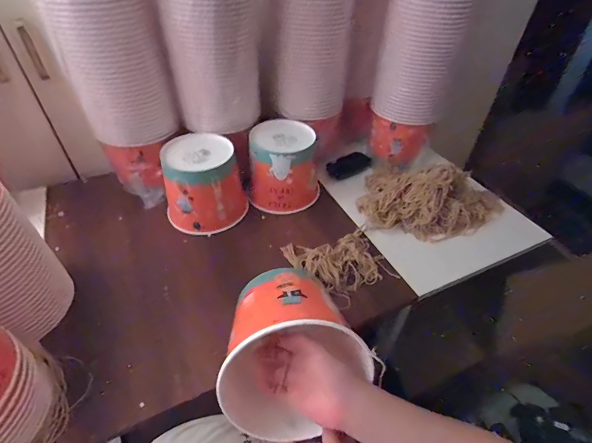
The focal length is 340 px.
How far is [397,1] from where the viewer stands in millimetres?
648

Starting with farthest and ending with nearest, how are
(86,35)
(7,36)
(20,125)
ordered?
(20,125), (7,36), (86,35)

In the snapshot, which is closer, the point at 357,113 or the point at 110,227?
the point at 110,227

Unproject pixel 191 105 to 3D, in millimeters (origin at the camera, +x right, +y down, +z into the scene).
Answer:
(-202, -225, 668)

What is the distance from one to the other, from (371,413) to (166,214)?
549 mm

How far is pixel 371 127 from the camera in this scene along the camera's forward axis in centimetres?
82.6

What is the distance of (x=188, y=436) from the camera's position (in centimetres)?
37.7

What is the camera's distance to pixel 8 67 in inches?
26.16

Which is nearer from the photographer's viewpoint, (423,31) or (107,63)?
(107,63)

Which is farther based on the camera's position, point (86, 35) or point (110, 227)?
point (110, 227)

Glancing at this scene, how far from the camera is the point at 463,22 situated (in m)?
0.633

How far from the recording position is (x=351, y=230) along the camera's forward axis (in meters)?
0.732

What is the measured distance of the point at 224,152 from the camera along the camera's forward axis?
65.1 centimetres

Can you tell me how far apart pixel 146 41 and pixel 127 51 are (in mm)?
36

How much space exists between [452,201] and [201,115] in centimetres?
53.1

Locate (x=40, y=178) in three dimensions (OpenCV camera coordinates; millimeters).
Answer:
(-602, -102, 809)

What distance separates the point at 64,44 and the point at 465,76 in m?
0.726

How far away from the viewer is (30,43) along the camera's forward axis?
64.1 cm

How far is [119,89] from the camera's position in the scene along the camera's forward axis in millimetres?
603

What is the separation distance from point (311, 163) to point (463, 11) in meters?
0.384

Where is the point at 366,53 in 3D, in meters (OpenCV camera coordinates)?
(0.151, -0.358, 0.734)

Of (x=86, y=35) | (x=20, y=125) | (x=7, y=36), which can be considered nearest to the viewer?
(x=86, y=35)

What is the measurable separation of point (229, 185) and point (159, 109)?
0.189m
